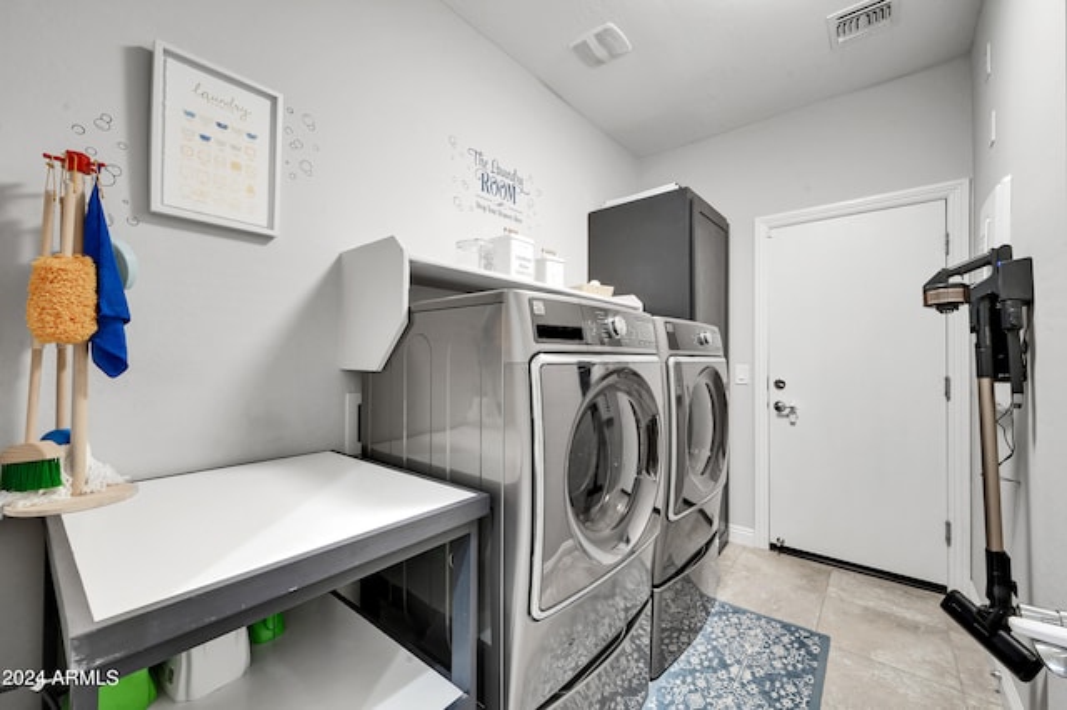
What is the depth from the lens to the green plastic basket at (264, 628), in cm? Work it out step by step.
Edge pixels: (249, 636), (284, 621)
Actual size parallel to the image plane ≈ 10.3 cm
Size in pixels = √((284 - 249)² + (636 - 621)²) = 38 px
Focal length ≈ 440 px
Distance from the camera = focal length · actual size / size in pixels = 440 · 10.3 / 38 = 119.3 cm
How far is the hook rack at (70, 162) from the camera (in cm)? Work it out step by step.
Edge pixels: (42, 154), (106, 167)
Actual size parallel to the image plane ≈ 13.8 cm
Size in pixels = √((106 - 42)² + (167 - 154)²) = 65 px
Distance from the camera = focal length · actual size / size in pixels = 440 · 13.8 / 65 = 93.4 cm
